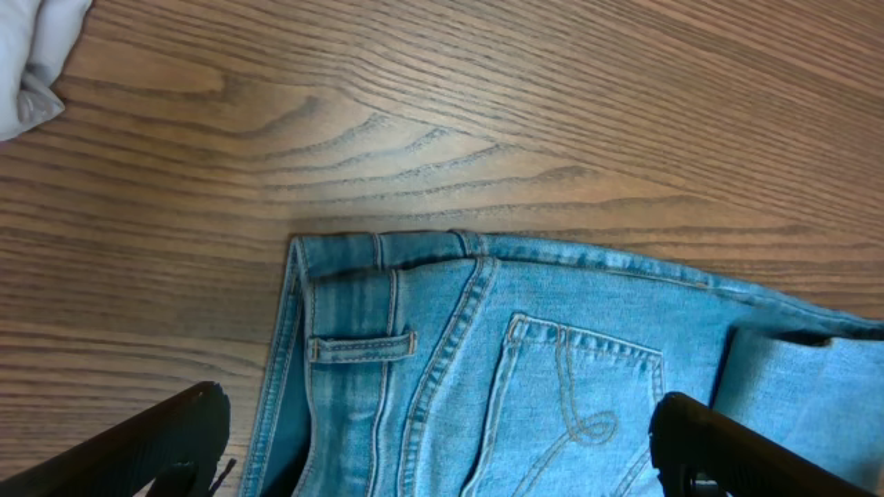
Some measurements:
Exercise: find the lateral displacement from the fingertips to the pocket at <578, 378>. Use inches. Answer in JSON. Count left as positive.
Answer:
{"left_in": -3.1}
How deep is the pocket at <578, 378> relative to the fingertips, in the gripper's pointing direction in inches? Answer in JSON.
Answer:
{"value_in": 5.0}
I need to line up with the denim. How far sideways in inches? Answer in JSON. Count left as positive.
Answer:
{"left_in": -0.8}
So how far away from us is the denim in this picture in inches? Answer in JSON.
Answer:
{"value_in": 9.0}
